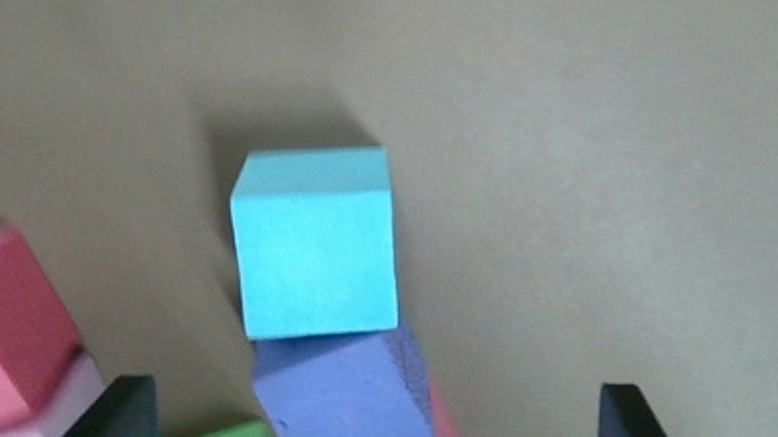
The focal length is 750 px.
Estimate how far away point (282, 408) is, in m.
0.29
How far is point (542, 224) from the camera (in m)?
0.36
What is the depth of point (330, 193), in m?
0.28
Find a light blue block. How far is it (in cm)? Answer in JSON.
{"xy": [311, 210], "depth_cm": 28.0}
